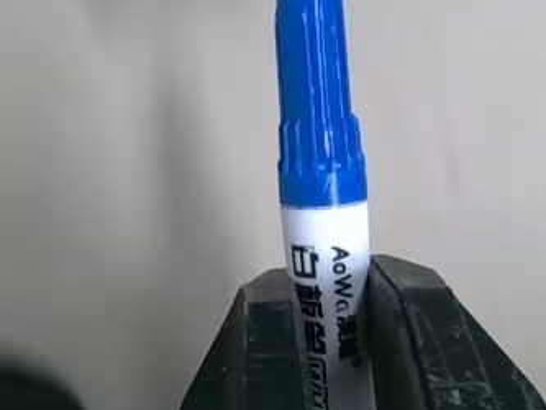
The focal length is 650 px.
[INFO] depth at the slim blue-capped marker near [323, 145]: 92 mm
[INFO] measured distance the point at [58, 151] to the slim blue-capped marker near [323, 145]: 99 mm
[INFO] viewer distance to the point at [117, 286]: 166 mm
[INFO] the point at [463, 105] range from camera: 157 mm
